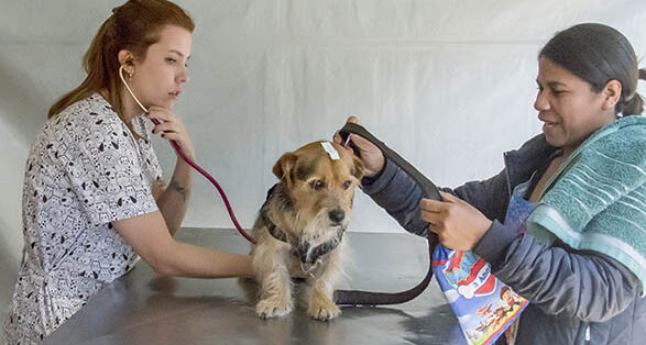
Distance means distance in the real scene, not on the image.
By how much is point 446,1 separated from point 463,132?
55 cm

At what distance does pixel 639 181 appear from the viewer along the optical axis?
53.8 inches

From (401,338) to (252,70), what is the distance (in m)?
1.61

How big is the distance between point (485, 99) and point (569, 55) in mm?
1176

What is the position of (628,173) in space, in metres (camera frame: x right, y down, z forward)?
(0.66, 0.00, 1.38)

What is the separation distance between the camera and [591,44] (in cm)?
154

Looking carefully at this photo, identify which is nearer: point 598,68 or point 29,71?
point 598,68

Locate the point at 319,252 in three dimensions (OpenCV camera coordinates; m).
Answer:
(-0.01, 0.21, 1.71)

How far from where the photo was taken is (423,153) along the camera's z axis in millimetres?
2786

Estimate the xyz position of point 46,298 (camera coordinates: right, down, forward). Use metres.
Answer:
(-0.76, 0.35, 1.77)

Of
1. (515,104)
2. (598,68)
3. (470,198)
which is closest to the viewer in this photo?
(598,68)

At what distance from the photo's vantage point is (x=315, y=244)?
170 centimetres

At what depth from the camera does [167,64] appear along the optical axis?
189 cm

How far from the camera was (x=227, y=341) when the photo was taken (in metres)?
1.43

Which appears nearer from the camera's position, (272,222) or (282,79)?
(272,222)

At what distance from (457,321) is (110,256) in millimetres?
1000

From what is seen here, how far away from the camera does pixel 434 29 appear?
2.71 metres

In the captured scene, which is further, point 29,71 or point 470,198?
point 29,71

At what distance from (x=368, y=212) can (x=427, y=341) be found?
1416 millimetres

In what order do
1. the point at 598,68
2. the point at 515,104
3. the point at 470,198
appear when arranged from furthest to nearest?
the point at 515,104, the point at 470,198, the point at 598,68

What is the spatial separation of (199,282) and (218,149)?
106 centimetres

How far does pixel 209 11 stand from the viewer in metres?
2.75

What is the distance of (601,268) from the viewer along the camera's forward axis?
1.34 meters
